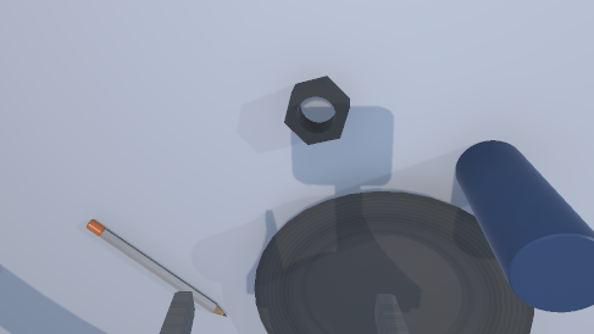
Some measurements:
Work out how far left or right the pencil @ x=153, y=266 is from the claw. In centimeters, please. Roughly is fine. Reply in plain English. The off-center distance of the pencil @ x=153, y=266 from the gripper centerline is 9 cm to the left.
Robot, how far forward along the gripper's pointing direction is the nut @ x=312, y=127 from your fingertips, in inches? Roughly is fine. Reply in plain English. For the fingertips to be even with the nut @ x=312, y=127, the arm must advance 5 in.
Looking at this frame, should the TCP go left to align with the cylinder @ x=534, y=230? No.
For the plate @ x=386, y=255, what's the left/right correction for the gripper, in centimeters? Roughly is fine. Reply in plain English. Compared with the fingertips, the plate @ x=386, y=255 sits off to the side by 7 cm to the right.
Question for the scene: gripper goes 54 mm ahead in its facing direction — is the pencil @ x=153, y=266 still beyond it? Yes.
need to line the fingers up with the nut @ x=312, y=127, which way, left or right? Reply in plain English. From the hand's current position, the nut @ x=312, y=127 is to the right.
